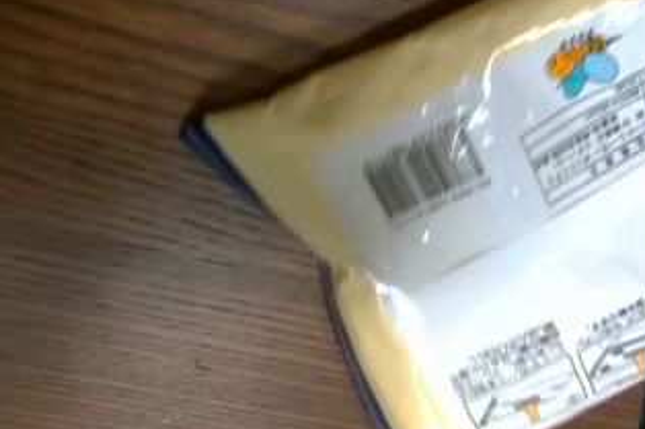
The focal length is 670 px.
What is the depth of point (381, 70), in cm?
16.0
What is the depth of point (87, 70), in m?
0.168
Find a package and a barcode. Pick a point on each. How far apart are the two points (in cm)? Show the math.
Package: pixel (530, 179), depth ≈ 16.6 cm
Barcode: pixel (430, 167), depth ≈ 16.2 cm
Offset across the image ≈ 2.6 cm
Depth offset = 16.6 − 16.2 = 0.4 cm
Distance = √(offset across the image² + depth offset²) = √(2.6² + 0.4²) = 2.6 cm
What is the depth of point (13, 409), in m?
0.208
